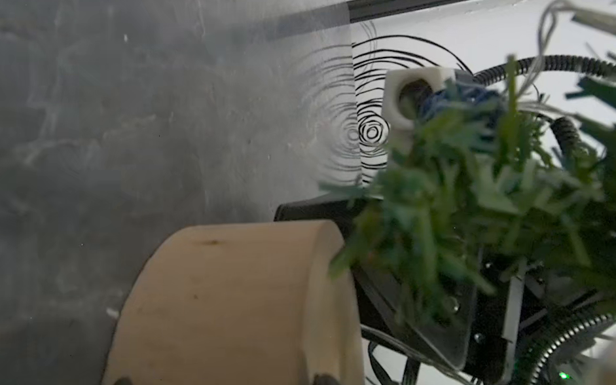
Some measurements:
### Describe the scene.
A pale wooden rounded object sits beside a dark grey, slightly shiny surface. To the right are green artificial-looking foliage, a whitish block with a round opening, and black equipment with ribbed cables. Behind them is a white surface with black curved lines, which are reflected in the grey surface.

### Am I right that the spot seen at (x=229, y=308) is closer to the camera than pixel (x=48, y=78), or not? Reply YES or NO.
NO

### Pixel (x=52, y=298) — depth (cm)? No need to be exact.
9

### Distance of pixel (x=141, y=298) from the lens (cm)? No need to be exact.
12

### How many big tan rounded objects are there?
There is one big tan rounded object.

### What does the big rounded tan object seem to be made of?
Light-coloured wood

